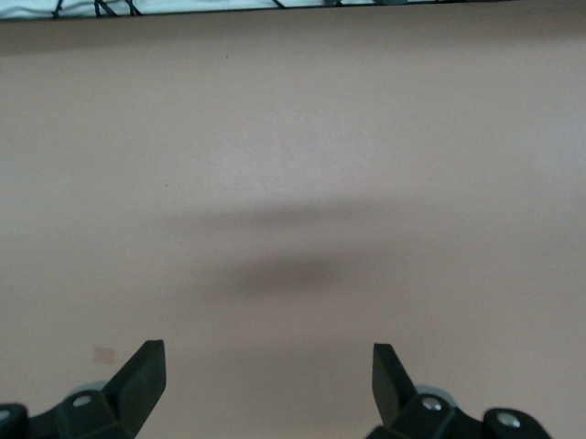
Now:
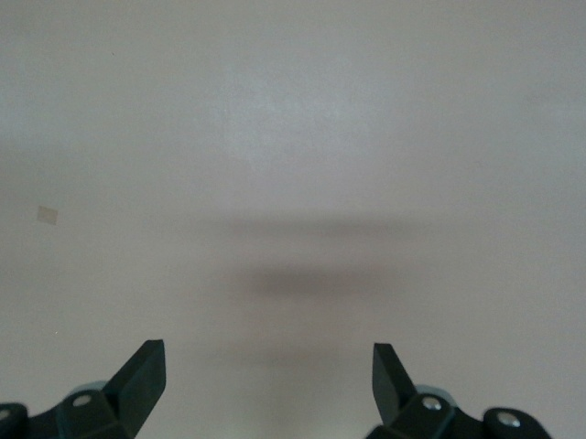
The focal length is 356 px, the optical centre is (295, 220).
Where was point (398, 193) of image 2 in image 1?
[471, 293]
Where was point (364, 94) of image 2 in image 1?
[429, 200]
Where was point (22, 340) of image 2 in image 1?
out of view
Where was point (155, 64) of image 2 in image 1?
[212, 191]
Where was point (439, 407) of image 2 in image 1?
on the gripper
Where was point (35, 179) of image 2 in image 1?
[90, 320]
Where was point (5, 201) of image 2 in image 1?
[58, 346]
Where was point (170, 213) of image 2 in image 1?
[238, 340]
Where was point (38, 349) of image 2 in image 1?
out of view
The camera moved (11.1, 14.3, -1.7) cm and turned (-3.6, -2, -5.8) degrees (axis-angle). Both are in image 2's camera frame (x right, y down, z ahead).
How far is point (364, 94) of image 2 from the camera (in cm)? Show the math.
Same point in image 1: (429, 200)
Lens distortion: small
Without the rotation = (429, 200) rotated by (3.6, 2, 5.8) degrees = (446, 192)
Disparity in y = 192 - 94 = 98 px
Pixels from centre = 192 - 220 = -28 px
Depth = (focal length * move down - pixels from centre * move ahead) / disparity = (356 * 14.3 - (-28) * (-1.7)) / 98 = (5090.8 - 47.6) / 98 = 5043.2 / 98 = 51.5 cm
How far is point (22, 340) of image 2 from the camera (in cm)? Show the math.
Same point in image 1: out of view, so can't triangulate
Depth ≈ 57.5 cm
